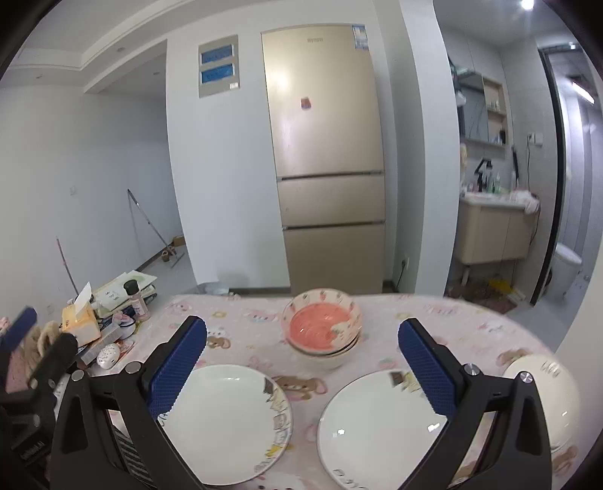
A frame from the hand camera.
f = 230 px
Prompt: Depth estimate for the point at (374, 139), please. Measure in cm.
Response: 94.8 cm.

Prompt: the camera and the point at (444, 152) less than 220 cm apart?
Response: Yep.

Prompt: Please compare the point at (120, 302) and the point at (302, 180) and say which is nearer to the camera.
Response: The point at (120, 302).

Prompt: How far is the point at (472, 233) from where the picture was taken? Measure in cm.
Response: 114.2 cm.

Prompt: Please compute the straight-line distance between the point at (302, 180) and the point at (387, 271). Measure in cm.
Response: 112.3 cm.

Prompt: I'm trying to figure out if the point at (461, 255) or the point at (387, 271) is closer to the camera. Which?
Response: The point at (461, 255).

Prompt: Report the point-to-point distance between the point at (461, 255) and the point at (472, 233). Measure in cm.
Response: 17.5 cm.

